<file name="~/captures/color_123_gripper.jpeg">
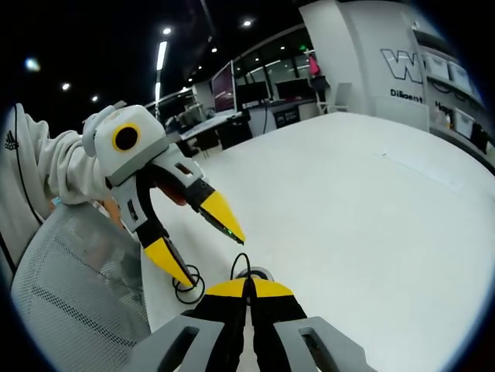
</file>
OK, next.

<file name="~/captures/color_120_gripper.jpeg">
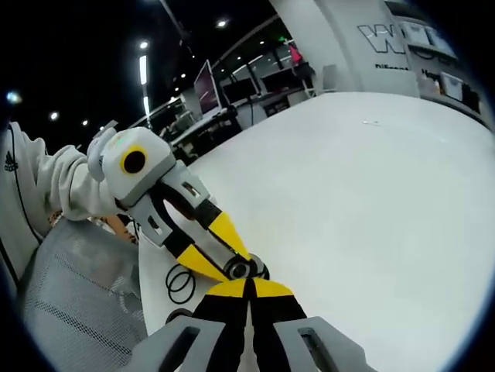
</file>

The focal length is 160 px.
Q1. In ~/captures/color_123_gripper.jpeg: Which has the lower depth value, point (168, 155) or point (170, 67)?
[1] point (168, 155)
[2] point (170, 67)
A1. [1]

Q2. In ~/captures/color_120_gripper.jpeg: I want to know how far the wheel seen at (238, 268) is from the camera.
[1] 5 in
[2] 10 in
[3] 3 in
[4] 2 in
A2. [1]

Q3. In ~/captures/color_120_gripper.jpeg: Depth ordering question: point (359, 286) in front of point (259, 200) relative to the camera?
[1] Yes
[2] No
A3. [1]

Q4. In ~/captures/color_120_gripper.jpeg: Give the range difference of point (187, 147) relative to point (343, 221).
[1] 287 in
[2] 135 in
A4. [2]

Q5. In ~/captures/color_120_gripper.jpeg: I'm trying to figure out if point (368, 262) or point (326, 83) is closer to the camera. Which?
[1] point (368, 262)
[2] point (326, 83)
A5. [1]

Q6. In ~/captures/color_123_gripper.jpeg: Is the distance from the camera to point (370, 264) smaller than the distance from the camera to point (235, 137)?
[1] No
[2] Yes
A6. [2]

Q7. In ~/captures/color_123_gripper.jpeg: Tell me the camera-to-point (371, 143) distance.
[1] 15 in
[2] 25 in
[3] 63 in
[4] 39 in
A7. [1]

